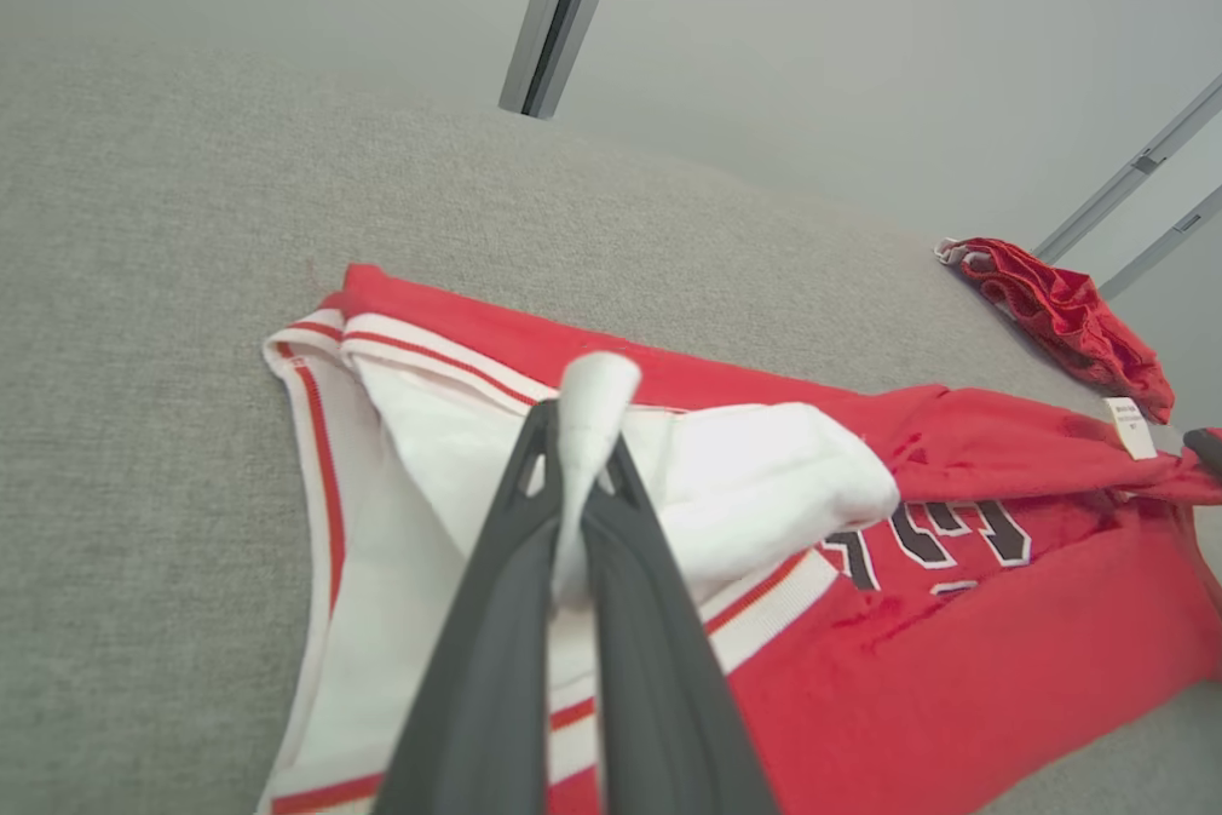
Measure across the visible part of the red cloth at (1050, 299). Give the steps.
Physical span ≈ 18.9 cm
Opposite edges: (980, 237), (1171, 406)
Span in the image = √((1171 − 980)² + (406 − 237)²) = 255 px
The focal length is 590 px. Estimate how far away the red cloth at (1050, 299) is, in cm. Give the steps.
Distance = focal length × physical span / span in the image = 590 × 18.9 / 255 = 43.7 cm
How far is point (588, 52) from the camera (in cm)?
67.4
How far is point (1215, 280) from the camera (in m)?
1.016
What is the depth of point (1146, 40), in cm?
82.2
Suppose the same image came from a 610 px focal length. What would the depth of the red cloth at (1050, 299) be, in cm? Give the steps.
Distance = focal length × physical span / span in the image = 610 × 18.9 / 255 = 45.2 cm
